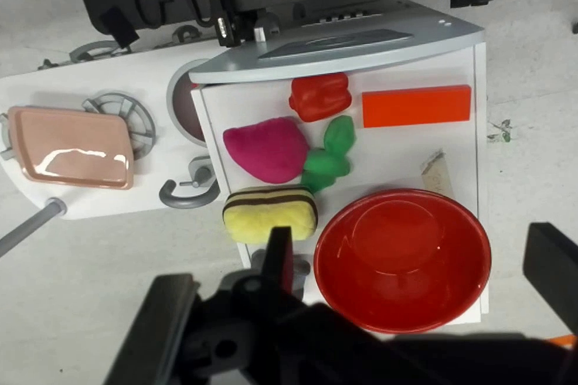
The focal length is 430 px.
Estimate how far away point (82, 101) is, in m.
0.793
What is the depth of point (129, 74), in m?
0.766
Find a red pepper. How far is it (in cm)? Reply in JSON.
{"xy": [319, 98], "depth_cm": 34.0}
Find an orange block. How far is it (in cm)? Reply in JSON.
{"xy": [429, 105], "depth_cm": 36.4}
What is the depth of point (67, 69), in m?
0.772
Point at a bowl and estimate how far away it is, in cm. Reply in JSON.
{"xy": [403, 247], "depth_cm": 44.0}
